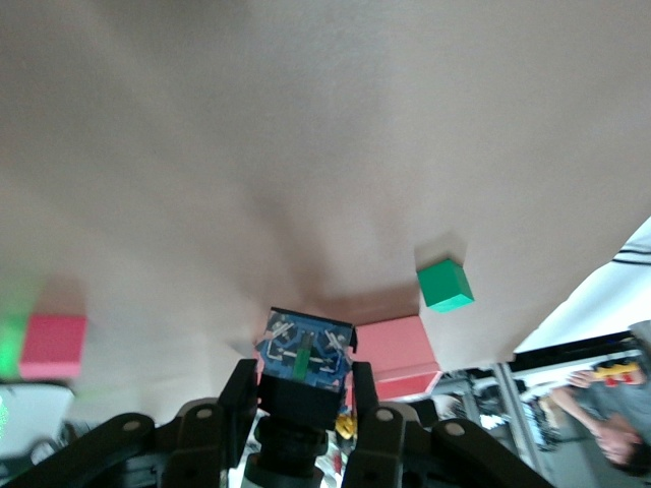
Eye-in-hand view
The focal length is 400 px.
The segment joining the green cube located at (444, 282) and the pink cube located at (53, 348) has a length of 19 inches.
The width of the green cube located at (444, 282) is 2 inches.
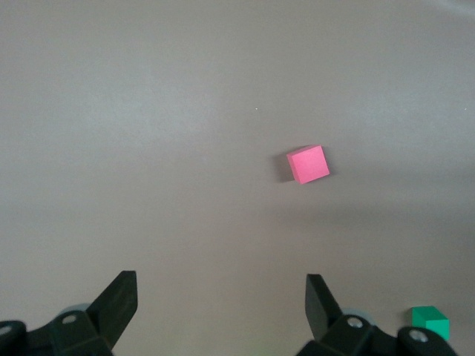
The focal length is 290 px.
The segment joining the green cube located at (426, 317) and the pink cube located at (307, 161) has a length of 18 inches.
